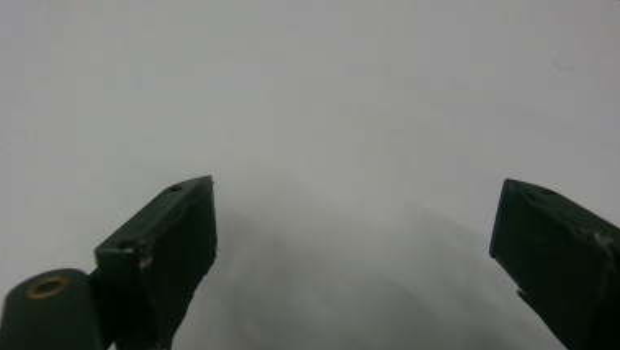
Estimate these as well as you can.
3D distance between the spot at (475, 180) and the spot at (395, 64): 88 mm
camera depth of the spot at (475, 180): 163 mm
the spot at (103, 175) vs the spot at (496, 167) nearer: the spot at (103, 175)
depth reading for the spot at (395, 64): 212 mm
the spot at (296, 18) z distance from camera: 232 mm
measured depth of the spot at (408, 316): 122 mm
